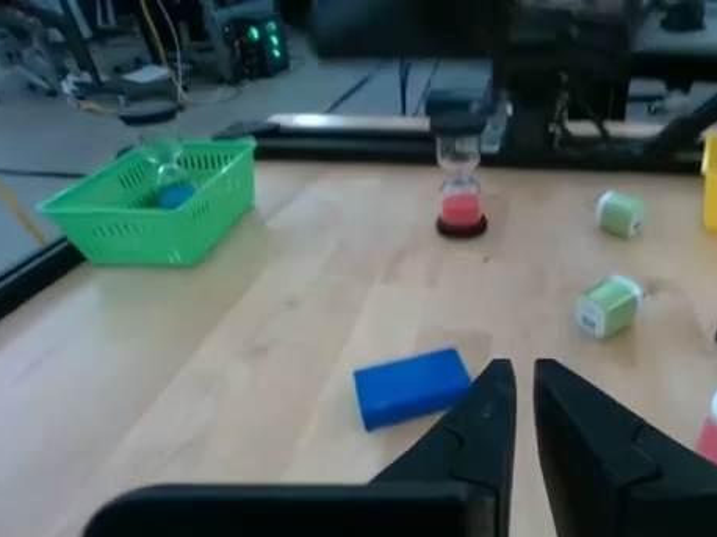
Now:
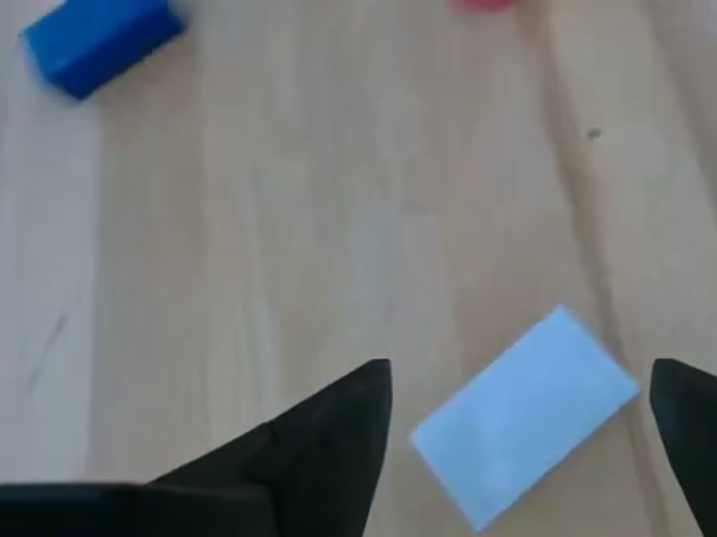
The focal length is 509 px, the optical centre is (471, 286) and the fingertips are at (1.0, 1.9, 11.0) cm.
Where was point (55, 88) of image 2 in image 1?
[359, 418]
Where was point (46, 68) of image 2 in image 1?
[363, 405]
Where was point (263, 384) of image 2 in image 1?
out of view
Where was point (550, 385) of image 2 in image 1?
out of view
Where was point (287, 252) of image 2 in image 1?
out of view
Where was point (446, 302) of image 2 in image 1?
out of view
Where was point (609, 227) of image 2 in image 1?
out of view
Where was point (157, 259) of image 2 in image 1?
out of view
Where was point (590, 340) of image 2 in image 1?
out of view
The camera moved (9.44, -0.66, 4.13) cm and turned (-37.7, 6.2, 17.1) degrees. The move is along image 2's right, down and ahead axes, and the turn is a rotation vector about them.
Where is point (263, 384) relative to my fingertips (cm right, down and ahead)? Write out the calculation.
In image 1: out of view, so can't triangulate
Depth by eye ≈ 17.6 cm
Right of the camera = (x - centre x) × depth / focal length = (263 - 471) × 17.6 / 509 = -7.2 cm
Down from the camera = (y - centre y) × depth / focal length = (384 - 286) × 17.6 / 509 = 3.4 cm
Offset = (right, down, depth) - fingertips = (-7.2, 3.4, 17.6) - (1.0, 1.9, 11.0) = (-8.2, 1.5, 6.6) cm
Is that point where the fingertips would close? no
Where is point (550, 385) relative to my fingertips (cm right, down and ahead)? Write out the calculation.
In image 1: out of view, so can't triangulate
Depth by eye ≈ 14.8 cm
Right of the camera = (x - centre x) × depth / focal length = (550 - 471) × 14.8 / 509 = 2.3 cm
Down from the camera = (y - centre y) × depth / focal length = (385 - 286) × 14.8 / 509 = 2.9 cm
Offset = (right, down, depth) - fingertips = (2.3, 2.9, 14.8) - (1.0, 1.9, 11.0) = (1.3, 1.0, 3.8) cm
Is that point where the fingertips would close? no
